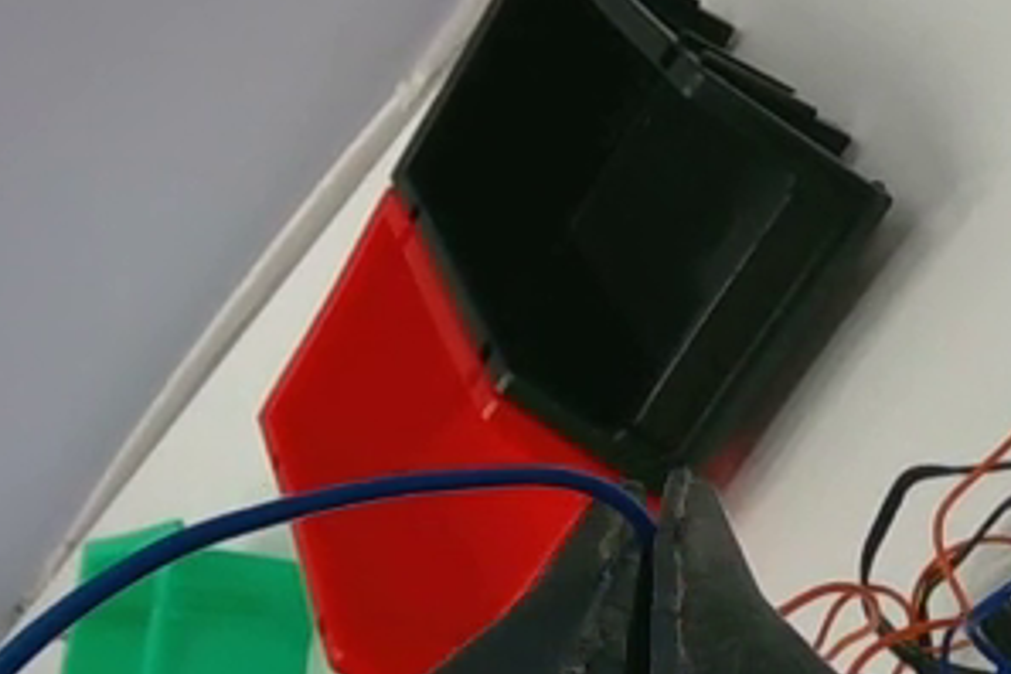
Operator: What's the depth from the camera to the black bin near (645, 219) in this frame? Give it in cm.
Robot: 51.8 centimeters.
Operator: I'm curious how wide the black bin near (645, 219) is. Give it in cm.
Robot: 12.2 centimeters.
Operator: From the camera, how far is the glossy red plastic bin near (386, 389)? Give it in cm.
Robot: 56.9 centimeters.
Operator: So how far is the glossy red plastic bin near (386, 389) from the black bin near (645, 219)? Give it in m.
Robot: 0.140 meters.
